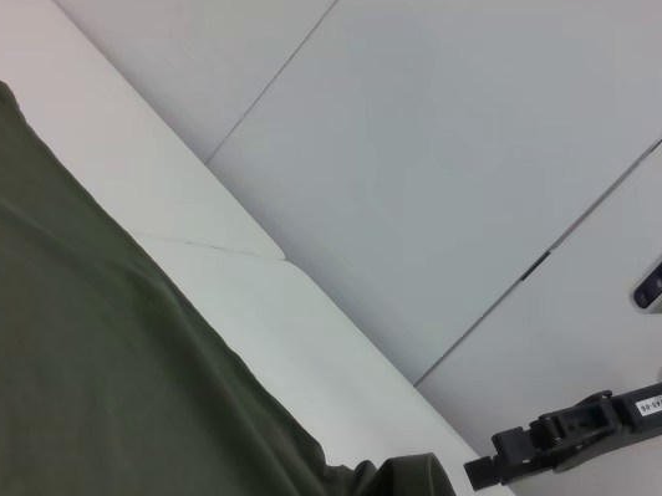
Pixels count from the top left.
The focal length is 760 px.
The camera is separated from point (169, 445) by thirty-nine centimetres.
The shirt at (49, 332) has a depth from the camera of forty centimetres.
From where the picture was taken, point (380, 103) is about ninety-one centimetres away.
The image puts point (436, 376) at a depth of eighty-six centimetres.
Between point (79, 149) and point (402, 24), the greater distance from the camera belongs to point (402, 24).
